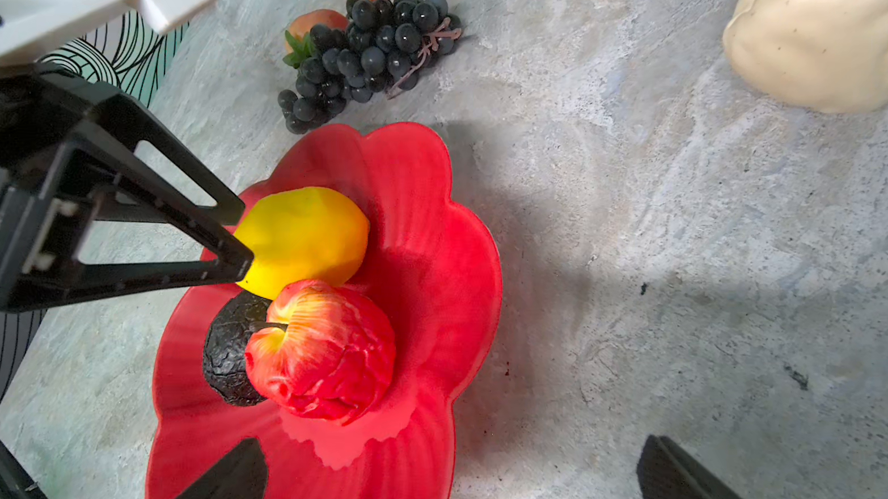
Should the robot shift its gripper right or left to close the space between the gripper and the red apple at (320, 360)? left
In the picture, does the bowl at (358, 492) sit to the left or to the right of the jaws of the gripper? left
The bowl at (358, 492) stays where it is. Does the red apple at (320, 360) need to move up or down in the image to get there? down
